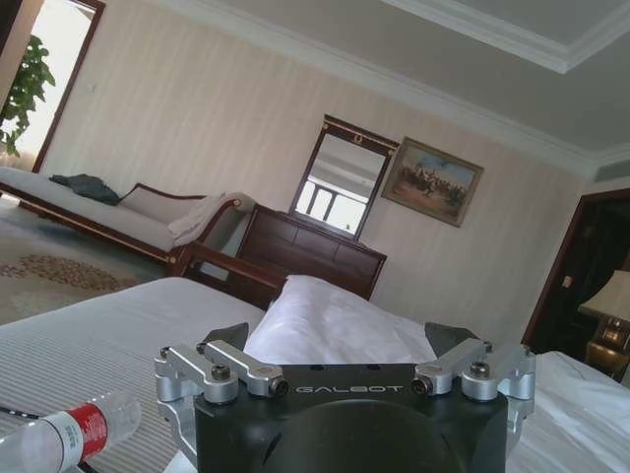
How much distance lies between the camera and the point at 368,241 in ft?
11.952

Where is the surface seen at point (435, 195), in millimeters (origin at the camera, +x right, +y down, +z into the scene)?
(1105, -435, 3631)

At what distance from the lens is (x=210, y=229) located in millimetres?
2896

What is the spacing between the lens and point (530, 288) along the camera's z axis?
3.641 metres

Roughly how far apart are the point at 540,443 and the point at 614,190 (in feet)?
11.061

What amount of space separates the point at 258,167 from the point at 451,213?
6.085 ft

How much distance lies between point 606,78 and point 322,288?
2.504 meters

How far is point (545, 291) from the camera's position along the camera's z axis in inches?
138.80

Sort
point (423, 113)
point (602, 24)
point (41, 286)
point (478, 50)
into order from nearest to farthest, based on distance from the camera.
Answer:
point (41, 286)
point (602, 24)
point (478, 50)
point (423, 113)

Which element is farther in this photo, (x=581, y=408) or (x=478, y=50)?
(x=478, y=50)

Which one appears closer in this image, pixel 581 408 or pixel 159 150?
pixel 581 408

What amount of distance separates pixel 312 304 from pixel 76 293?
1.628 meters

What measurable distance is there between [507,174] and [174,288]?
3.318 metres

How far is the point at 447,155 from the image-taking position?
11.907 ft

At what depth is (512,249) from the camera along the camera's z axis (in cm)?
364.2

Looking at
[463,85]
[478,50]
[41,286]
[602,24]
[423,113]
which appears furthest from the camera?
[423,113]

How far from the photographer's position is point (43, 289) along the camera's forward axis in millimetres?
2013

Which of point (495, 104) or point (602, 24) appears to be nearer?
point (602, 24)

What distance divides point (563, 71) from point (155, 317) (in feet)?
9.844

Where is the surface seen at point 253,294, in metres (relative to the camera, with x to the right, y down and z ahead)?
(-0.515, 0.420, 3.142)

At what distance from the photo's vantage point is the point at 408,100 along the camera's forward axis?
3630mm

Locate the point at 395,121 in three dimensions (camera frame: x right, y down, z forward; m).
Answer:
(0.730, -1.128, 3.636)

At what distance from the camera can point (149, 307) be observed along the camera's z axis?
3.548 feet
